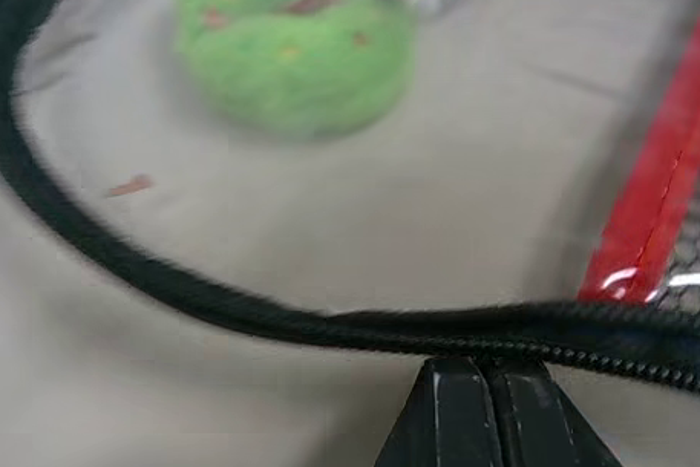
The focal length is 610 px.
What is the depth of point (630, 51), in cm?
14.7
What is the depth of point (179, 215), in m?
0.120
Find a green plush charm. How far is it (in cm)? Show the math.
Location: (296, 34)
Opposite edges: (176, 39), (414, 39)
Size in pixels = 414 - 176 = 238 px
Actual size ~ 5.5 cm
Distance from the camera = focal length * actual size / size in pixels = 610 * 5.5 / 238 = 14.1 cm
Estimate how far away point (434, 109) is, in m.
0.139
